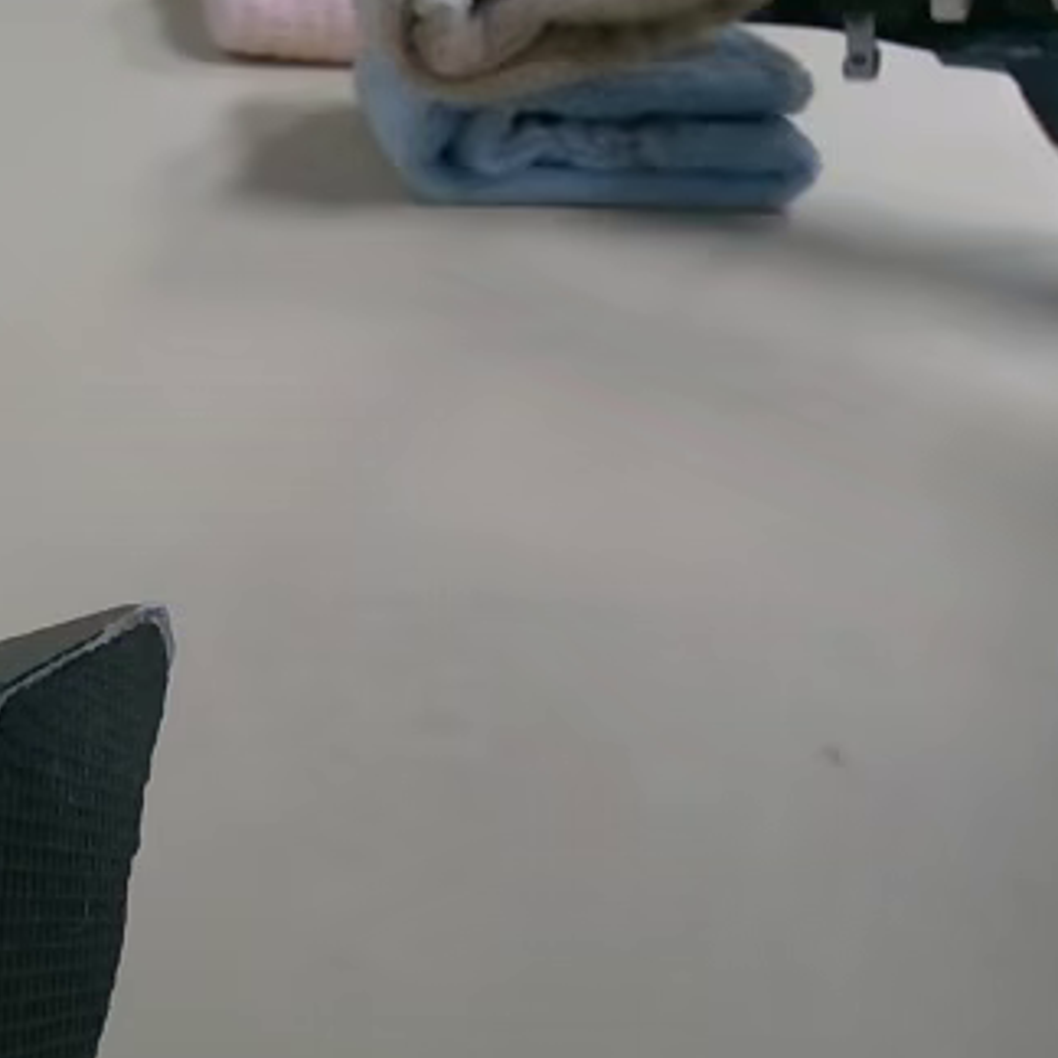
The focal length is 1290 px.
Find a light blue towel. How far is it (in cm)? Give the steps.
Position in the image: (690, 132)
Edges: (370, 120), (788, 120)
Apparent span = 788 - 370 = 418 px
True span ~ 15.0 cm
Distance = focal length * true span / apparent span = 1290 * 15.0 / 418 = 46.3 cm
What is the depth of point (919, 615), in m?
0.259
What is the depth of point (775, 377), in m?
0.346
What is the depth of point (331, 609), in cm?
24.1
